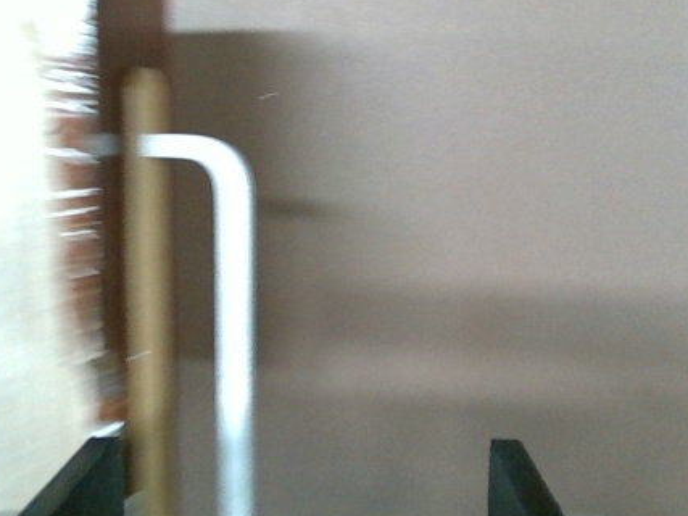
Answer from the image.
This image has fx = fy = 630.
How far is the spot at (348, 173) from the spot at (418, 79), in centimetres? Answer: 6.1 centimeters.
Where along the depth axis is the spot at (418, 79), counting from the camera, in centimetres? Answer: 31.9 centimeters.
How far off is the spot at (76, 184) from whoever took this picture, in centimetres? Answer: 16.5 centimeters.
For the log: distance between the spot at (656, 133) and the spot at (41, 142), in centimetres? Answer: 28.5 centimeters.
